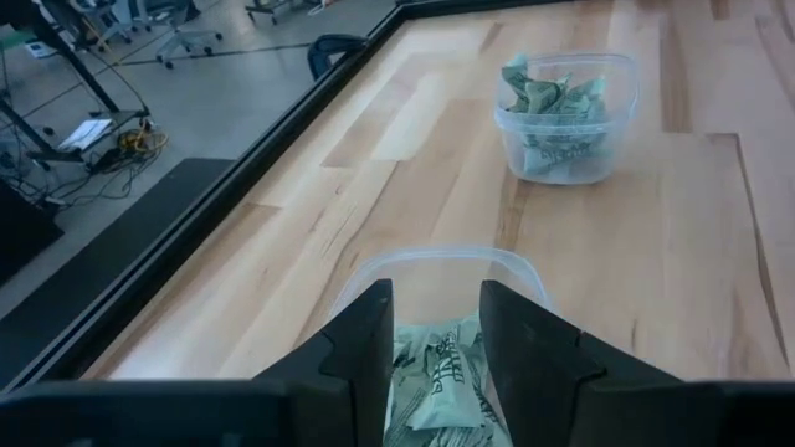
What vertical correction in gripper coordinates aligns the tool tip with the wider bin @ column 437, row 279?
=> 5.6 centimeters down.
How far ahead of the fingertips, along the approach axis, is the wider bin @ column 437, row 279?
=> Approx. 11.8 centimeters.
